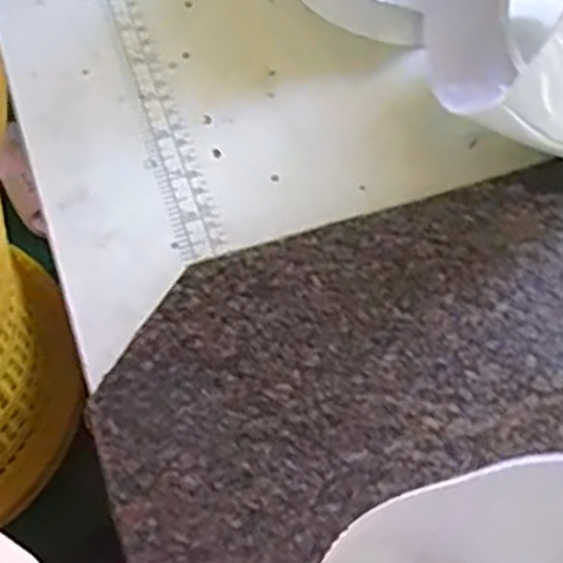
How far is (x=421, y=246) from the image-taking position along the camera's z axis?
14.45 inches

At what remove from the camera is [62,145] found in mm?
413

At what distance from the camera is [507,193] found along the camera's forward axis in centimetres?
38.0

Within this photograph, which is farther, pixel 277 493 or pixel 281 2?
pixel 281 2

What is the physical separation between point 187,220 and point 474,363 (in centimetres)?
14.4

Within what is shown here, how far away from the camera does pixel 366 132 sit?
41.3 cm

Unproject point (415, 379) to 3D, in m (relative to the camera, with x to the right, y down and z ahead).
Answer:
(0.052, 0.038, 0.338)

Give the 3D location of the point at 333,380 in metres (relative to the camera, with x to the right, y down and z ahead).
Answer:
(0.020, 0.039, 0.337)

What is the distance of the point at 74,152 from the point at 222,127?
0.074 meters

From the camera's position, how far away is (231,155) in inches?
16.22

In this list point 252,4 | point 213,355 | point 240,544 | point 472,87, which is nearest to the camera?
point 240,544

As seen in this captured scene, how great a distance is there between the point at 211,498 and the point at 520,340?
0.138 m

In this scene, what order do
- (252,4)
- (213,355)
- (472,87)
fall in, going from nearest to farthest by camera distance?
(213,355)
(472,87)
(252,4)

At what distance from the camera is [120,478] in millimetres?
318

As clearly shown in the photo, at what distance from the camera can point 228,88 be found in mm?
430

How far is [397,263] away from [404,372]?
50mm

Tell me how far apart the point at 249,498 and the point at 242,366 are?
0.052 metres

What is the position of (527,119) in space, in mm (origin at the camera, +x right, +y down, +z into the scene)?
(102, -68, 358)

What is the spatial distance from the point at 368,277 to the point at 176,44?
17.7 centimetres

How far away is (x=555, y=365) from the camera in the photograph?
34.1cm

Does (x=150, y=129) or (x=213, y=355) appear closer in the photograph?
(x=213, y=355)

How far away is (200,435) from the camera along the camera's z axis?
32.6cm

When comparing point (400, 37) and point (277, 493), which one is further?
point (400, 37)
